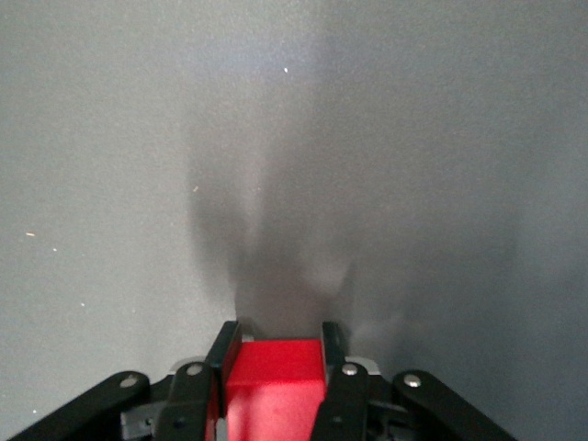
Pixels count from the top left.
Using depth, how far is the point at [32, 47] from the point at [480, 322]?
~22.0 cm
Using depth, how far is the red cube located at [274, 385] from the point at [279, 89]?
~10.8 cm
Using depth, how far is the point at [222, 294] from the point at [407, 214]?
~8.8 cm
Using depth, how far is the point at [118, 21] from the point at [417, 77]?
~11.9 cm
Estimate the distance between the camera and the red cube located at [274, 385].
~11.5 cm
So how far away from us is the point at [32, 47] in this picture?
~14.2 cm
